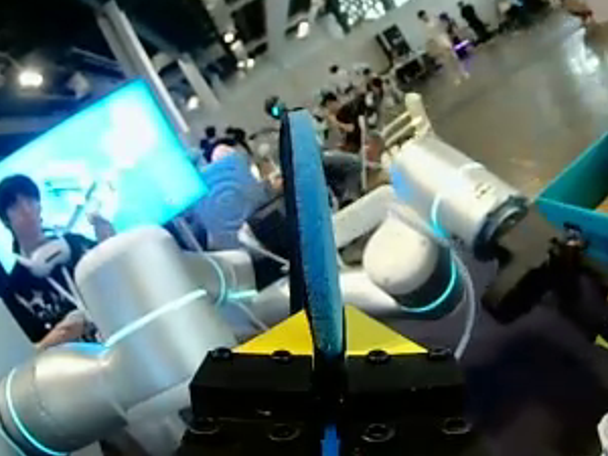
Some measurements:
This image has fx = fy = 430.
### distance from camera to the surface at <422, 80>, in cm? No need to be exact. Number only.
706

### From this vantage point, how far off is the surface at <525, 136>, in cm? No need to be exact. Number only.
345

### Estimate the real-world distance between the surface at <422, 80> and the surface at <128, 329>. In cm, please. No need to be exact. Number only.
756

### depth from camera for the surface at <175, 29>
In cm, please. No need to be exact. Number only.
704

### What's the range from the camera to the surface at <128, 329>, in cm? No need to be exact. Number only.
38

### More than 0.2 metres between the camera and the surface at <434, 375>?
No.

